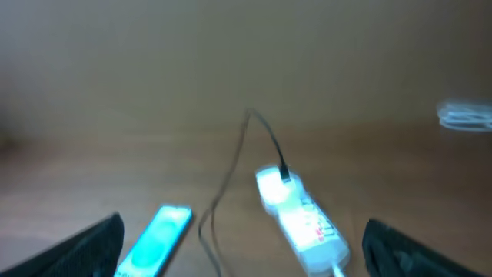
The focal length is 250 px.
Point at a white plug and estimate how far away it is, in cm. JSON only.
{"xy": [318, 243], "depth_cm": 33.7}
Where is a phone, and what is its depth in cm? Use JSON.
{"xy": [147, 258], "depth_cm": 38.0}
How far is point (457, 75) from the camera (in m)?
0.550
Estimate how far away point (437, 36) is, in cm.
51.8
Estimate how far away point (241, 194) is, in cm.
47.9
